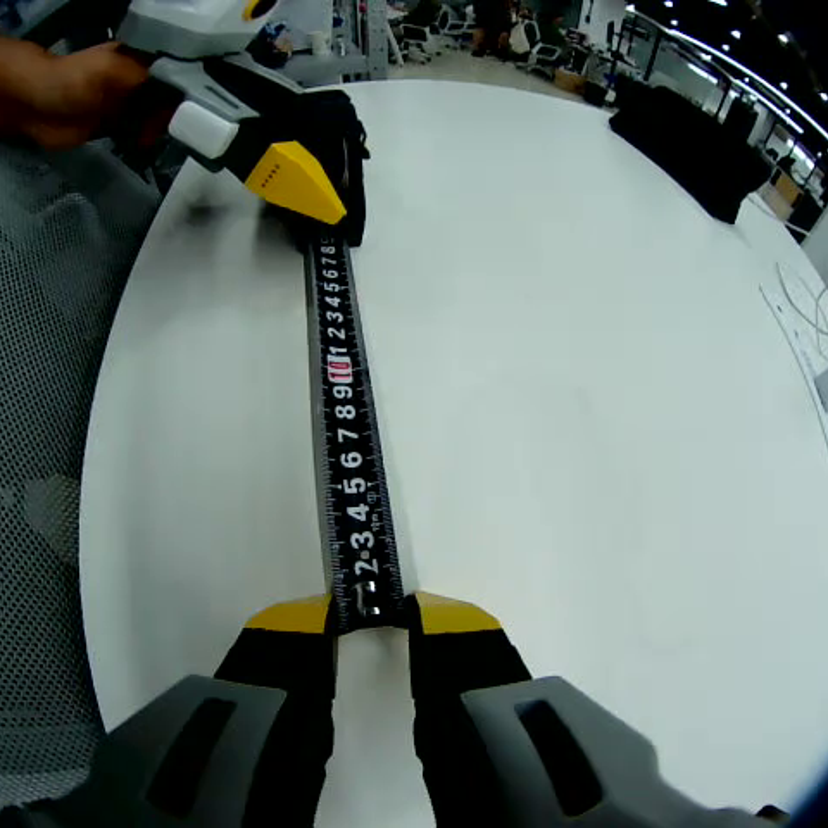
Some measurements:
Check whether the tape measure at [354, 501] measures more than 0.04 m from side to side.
No.

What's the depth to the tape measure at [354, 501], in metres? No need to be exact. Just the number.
0.13

